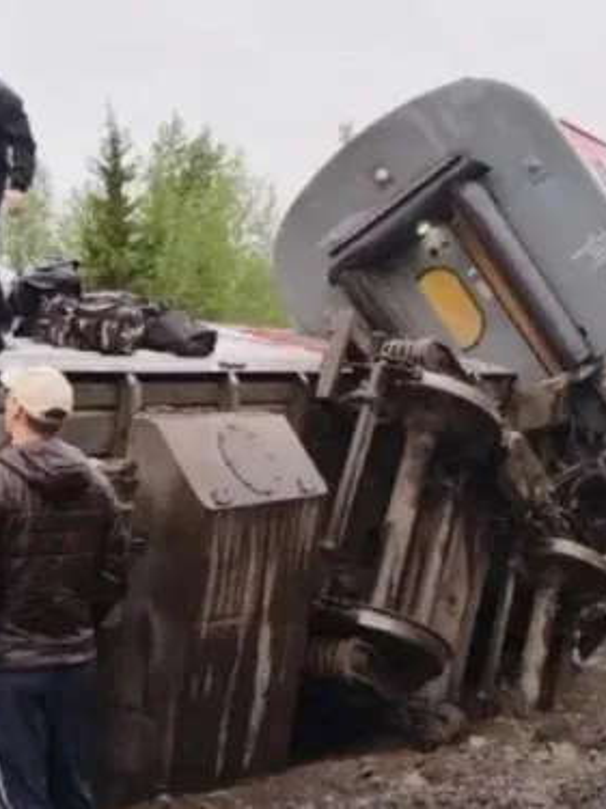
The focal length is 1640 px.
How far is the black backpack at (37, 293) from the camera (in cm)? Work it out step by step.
Edges: (11, 316), (79, 262)
Actual span ≈ 35.3 cm
Apparent span = sqrt((79 - 11)^2 + (316 - 262)^2) = 87 px
Distance from the camera = focal length * actual span / apparent span = 1640 * 35.3 / 87 = 665.4 cm
